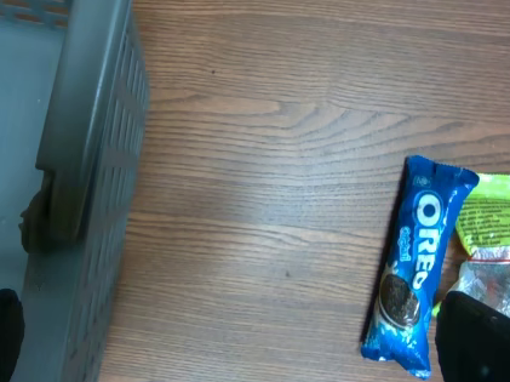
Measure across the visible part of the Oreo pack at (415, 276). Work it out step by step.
True size ≈ 18.7 cm
Opposite edges: (395, 359), (444, 165)
Apparent size = √((444 - 395)² + (359 - 165)²) = 200 px
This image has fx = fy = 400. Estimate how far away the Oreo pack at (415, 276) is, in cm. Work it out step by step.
Distance from the camera = focal length · true size / apparent size = 400 · 18.7 / 200 = 37.4 cm
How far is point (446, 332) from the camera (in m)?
0.084
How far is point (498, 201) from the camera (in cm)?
37.5
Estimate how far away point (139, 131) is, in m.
0.354
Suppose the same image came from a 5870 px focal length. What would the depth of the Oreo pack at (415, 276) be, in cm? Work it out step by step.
Distance from the camera = focal length · true size / apparent size = 5870 · 18.7 / 200 = 548.8 cm
